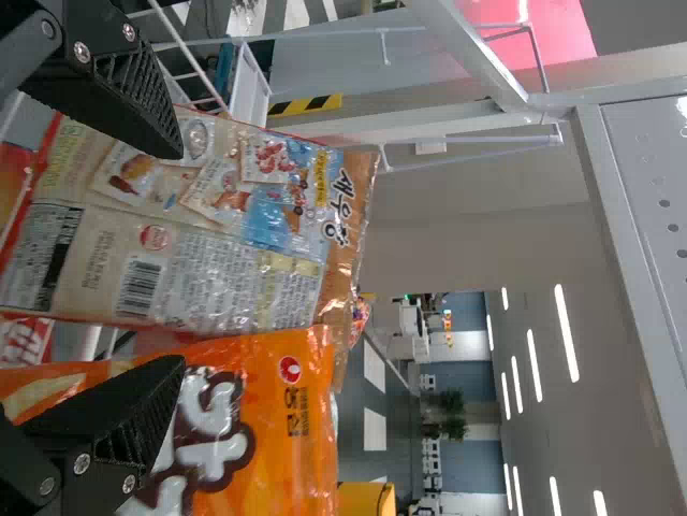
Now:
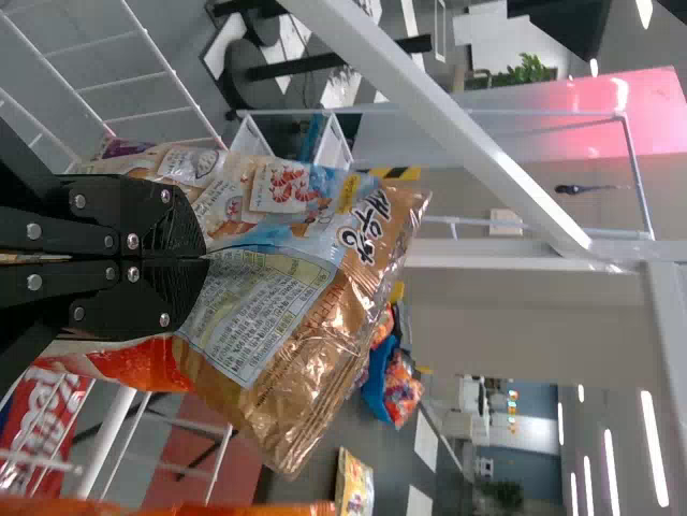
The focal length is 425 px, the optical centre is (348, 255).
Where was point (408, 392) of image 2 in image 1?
[357, 313]
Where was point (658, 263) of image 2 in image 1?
[585, 106]
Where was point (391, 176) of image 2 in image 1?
[313, 107]
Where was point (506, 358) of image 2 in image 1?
[441, 272]
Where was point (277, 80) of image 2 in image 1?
[174, 7]
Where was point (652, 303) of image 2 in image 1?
[582, 141]
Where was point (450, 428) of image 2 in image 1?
[394, 352]
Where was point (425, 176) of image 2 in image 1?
[348, 103]
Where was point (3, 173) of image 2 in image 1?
moved
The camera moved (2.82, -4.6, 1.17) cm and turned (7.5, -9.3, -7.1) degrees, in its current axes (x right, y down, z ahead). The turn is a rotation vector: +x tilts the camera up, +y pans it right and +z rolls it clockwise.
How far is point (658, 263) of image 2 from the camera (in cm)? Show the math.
In image 1: (585, 106)
Lens distortion: small
With the camera's turn undone = (585, 106) rotated by (-7.5, 9.3, 7.1) degrees = (690, 189)
Parallax in y = 189 − 263 = -74 px
Pixels from centre = 189 − 255 = -66 px
Depth = (focal length × move down − pixels from centre × move ahead) / parallax = (425 × (-4.6) − (-66) × 1.17) / (-74) = (-1955 − (-77.22)) / (-74) = -1877.78 / (-74) = 25.4 cm
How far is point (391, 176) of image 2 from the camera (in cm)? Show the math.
In image 1: (313, 107)
Lens distortion: small
With the camera's turn undone = (313, 107) rotated by (-7.5, 9.3, 7.1) degrees = (397, 168)
Parallax in y = 168 − 176 = -8 px, too small to triangulate
Depth by eye ≈ 201.5 cm
